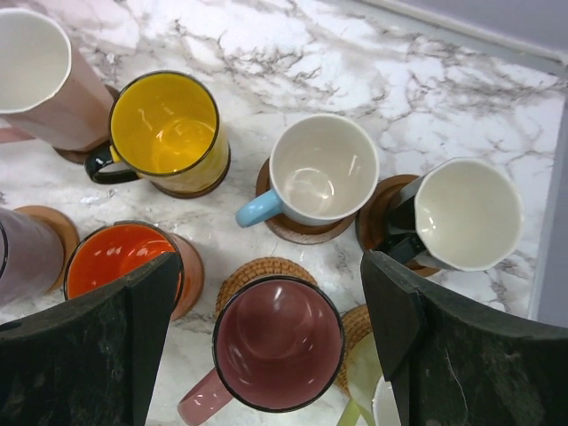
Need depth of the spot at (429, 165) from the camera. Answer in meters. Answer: Depth: 0.386 m.
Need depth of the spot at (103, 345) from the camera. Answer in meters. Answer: Depth: 0.086 m.
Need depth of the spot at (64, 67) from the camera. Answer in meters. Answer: Depth: 0.282 m.
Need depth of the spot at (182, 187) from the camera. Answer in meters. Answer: Depth: 0.317 m.
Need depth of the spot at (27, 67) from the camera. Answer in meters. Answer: Depth: 0.281 m.
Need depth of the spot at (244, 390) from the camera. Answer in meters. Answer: Depth: 0.228 m.
